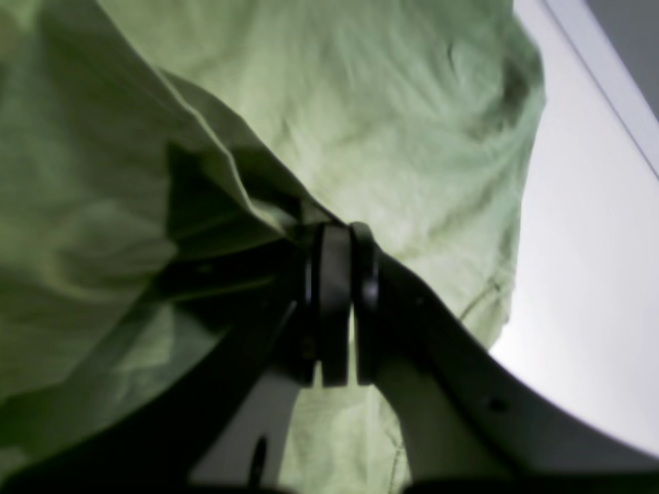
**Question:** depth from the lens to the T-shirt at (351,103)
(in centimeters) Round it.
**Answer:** about 19 centimeters

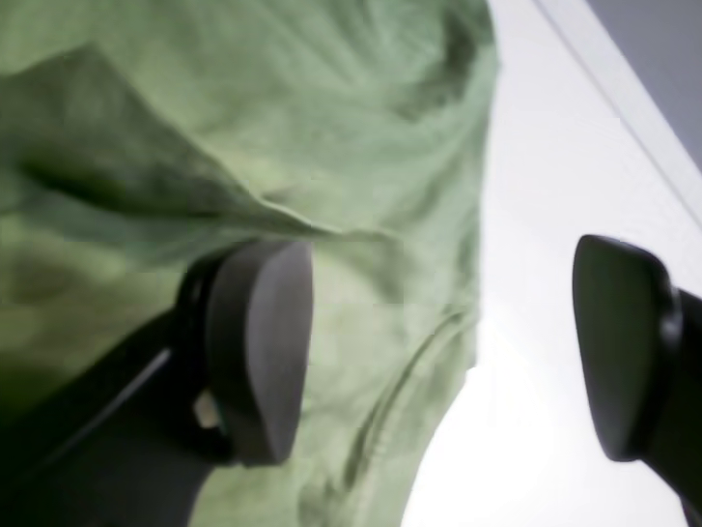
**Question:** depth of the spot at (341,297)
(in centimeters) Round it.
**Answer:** about 20 centimeters

